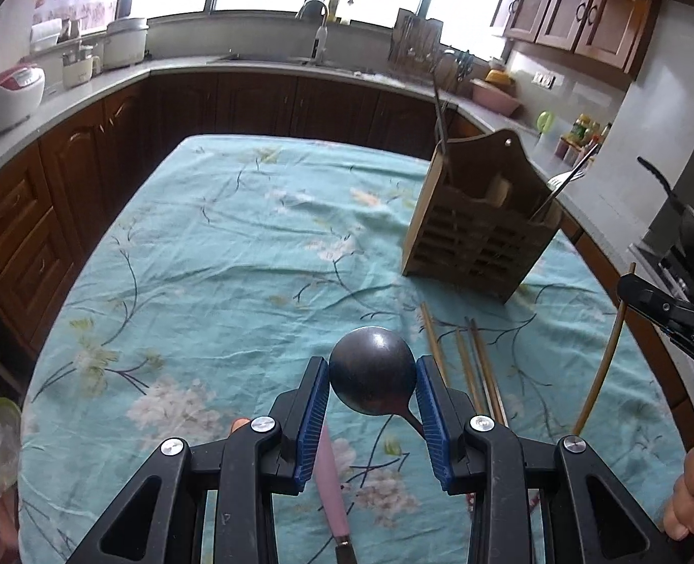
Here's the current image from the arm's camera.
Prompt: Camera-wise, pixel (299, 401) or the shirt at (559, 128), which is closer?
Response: Not visible.

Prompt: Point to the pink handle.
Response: (333, 487)

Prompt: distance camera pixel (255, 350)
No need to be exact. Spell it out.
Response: Twenty-five centimetres.

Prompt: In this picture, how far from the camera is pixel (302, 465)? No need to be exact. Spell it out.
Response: Seven centimetres.

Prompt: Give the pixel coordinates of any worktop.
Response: (226, 263)

